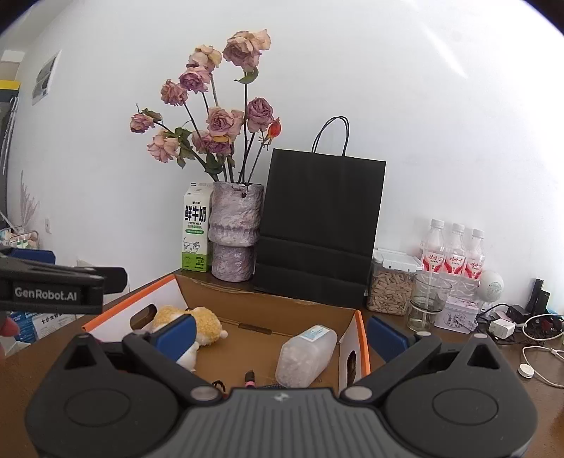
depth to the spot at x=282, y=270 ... 59 cm
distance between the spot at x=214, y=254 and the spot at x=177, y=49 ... 74 cm
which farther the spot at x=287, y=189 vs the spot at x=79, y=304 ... the spot at x=287, y=189
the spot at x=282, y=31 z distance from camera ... 56 cm
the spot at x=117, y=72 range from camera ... 73 cm
